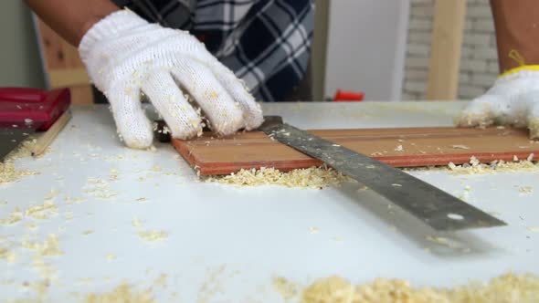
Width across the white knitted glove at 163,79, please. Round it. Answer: 12cm
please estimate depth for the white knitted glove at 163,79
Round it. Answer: 70cm
